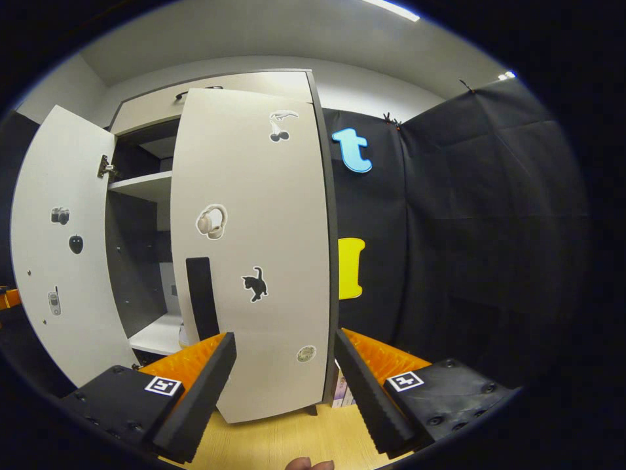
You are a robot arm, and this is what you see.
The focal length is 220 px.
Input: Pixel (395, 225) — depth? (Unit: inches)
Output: 40.6 inches
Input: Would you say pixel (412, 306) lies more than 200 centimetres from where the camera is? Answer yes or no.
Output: no
